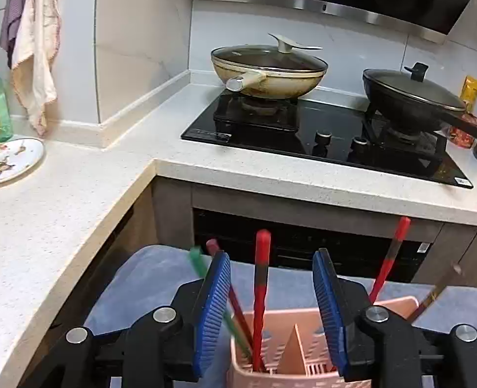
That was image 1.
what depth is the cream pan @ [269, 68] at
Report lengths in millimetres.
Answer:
Approx. 670 millimeters.
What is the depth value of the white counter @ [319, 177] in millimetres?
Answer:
Approx. 609 millimeters.
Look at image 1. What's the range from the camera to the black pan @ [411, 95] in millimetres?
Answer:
Approx. 618 millimeters.
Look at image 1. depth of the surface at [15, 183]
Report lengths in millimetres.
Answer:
Approx. 508 millimeters.
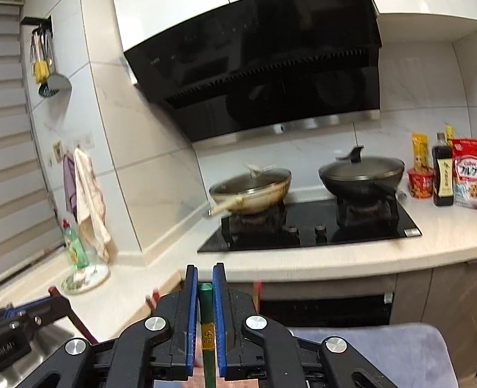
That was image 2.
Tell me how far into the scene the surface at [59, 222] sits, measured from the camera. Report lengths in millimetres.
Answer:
Approx. 974 millimeters.
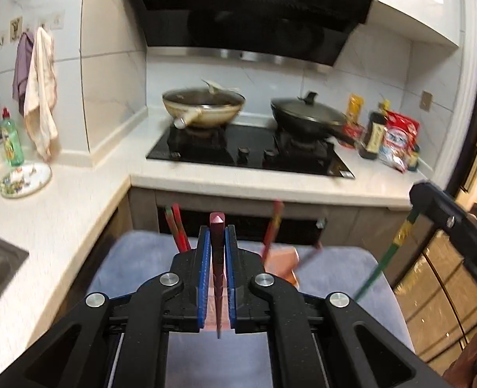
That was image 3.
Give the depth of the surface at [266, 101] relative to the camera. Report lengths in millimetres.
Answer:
Approx. 1161 millimeters.
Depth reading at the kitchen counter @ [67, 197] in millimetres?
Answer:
Approx. 548 millimeters.
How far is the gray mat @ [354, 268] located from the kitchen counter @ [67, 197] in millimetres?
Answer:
Approx. 798 millimeters.
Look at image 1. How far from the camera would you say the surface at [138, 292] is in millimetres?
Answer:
Approx. 420 millimeters.
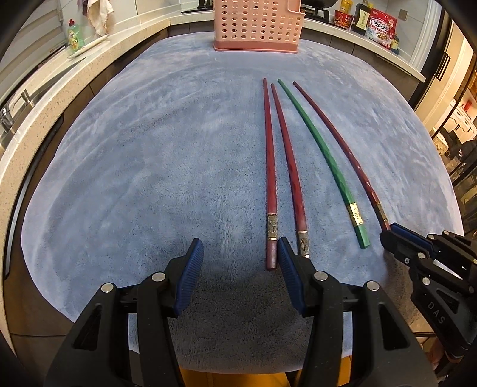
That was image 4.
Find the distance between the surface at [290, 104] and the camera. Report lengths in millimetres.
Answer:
Approx. 202 millimeters.
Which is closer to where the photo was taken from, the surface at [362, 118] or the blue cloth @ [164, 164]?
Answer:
The blue cloth @ [164, 164].
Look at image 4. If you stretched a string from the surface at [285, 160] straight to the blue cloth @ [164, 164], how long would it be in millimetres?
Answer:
Approx. 109 millimeters.
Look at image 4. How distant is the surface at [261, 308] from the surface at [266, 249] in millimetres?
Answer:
Approx. 43 millimeters.
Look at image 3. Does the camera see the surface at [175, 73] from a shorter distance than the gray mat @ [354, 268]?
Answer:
No.
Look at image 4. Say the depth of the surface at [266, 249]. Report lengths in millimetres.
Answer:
Approx. 123 millimeters.
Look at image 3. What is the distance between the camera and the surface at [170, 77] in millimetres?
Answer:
Approx. 1074 millimeters.
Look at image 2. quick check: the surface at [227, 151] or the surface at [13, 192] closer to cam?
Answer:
The surface at [13, 192].
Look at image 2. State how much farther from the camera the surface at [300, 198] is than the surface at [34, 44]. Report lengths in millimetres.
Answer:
Approx. 553 millimeters.
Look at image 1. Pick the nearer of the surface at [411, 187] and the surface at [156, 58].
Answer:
The surface at [411, 187].
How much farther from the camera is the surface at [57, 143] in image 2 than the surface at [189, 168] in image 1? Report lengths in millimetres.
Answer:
219 millimeters.
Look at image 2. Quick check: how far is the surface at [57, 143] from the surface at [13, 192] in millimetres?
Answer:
Approx. 291 millimeters.
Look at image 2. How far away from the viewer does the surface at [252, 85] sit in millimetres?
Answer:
Approx. 970 millimeters.
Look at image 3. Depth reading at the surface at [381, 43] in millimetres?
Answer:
Approx. 961 millimeters.
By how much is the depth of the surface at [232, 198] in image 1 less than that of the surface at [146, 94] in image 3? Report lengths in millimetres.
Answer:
457 millimeters.
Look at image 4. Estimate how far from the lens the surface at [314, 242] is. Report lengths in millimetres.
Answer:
Approx. 127 millimeters.
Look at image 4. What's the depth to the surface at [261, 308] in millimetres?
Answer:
Approx. 104 millimeters.
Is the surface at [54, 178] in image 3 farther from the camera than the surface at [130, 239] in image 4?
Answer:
Yes.
